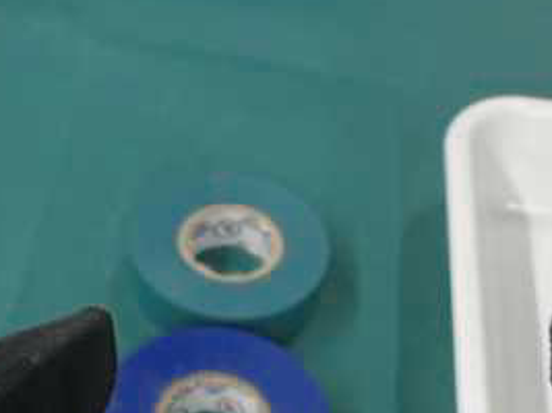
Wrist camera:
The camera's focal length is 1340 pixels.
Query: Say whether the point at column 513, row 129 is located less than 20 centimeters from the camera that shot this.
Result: No
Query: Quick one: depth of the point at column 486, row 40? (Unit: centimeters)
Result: 60.0 centimeters
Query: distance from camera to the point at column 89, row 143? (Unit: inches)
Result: 20.5 inches
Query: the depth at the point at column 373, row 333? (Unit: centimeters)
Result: 46.7 centimeters
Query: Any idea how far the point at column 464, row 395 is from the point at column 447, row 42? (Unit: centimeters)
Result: 23.5 centimeters
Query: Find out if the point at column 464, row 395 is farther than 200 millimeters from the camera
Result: Yes
